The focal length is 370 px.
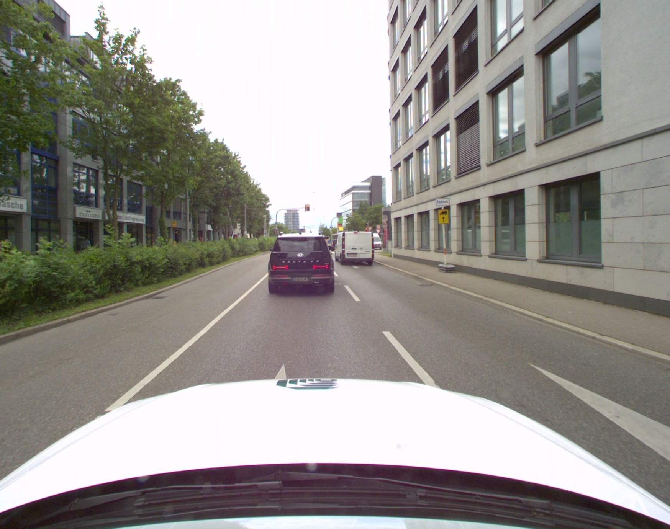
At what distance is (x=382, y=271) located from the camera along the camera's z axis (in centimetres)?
1766

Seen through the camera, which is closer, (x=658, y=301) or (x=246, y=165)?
(x=658, y=301)

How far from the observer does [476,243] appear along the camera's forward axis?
16124 millimetres

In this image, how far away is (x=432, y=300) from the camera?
9.47 metres

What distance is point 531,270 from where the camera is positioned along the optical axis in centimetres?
1101

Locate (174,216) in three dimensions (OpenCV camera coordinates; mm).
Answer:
(-19085, -5568, 42139)

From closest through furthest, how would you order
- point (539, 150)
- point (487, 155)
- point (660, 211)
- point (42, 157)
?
1. point (660, 211)
2. point (539, 150)
3. point (487, 155)
4. point (42, 157)

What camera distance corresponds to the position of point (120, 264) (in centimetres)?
1000

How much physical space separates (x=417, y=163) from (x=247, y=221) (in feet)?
172

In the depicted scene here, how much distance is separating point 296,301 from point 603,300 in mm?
6648

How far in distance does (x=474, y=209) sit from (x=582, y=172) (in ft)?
21.8

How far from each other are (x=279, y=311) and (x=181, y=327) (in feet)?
6.78

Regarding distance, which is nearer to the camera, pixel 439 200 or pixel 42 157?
pixel 439 200

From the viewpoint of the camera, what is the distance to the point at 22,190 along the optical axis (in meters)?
18.3

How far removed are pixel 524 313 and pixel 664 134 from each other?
390cm

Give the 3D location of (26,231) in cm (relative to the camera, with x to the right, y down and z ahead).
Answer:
(-1687, -174, 1874)

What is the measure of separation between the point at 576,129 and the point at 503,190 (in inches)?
131

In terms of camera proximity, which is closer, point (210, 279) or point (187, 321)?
point (187, 321)

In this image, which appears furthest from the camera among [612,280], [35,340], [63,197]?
[63,197]

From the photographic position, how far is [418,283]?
13231 mm

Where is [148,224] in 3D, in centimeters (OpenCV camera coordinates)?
(-1900, -396, 3591)

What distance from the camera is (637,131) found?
7.45m

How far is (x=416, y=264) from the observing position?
20.2 m
